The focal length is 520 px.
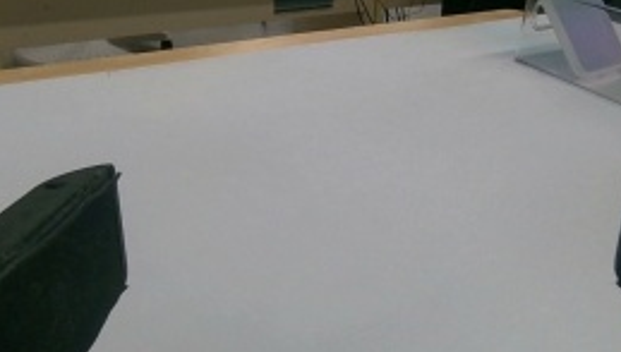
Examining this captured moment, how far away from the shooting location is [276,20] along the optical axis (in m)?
1.609

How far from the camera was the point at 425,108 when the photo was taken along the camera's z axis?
0.400 meters

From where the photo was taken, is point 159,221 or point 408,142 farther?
point 408,142

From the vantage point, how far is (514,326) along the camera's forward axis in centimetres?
21.8

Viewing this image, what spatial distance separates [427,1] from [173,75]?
5.185 feet

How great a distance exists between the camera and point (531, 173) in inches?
12.77

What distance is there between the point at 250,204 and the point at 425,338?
0.119 meters

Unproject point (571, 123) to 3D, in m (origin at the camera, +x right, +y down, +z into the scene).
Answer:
(0.198, -0.040, 0.390)

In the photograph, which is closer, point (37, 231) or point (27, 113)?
point (37, 231)

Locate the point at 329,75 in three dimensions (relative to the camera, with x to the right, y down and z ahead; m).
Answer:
(0.017, -0.089, 0.455)

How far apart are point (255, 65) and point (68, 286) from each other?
1.336ft

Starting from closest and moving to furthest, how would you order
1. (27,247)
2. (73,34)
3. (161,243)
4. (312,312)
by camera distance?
(27,247)
(312,312)
(161,243)
(73,34)

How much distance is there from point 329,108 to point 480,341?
0.224 metres

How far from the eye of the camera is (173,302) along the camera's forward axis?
224 millimetres

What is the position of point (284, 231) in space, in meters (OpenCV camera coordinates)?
(-0.013, 0.028, 0.267)

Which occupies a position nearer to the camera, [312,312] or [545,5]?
[312,312]

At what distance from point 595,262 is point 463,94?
205 millimetres

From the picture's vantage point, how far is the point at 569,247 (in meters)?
0.263

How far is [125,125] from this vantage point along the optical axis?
358mm

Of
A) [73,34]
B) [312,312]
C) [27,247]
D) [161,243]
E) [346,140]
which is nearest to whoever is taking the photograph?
[27,247]

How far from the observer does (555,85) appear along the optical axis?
0.456 m

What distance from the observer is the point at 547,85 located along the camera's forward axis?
455 mm

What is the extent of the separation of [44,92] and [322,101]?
21.6 centimetres
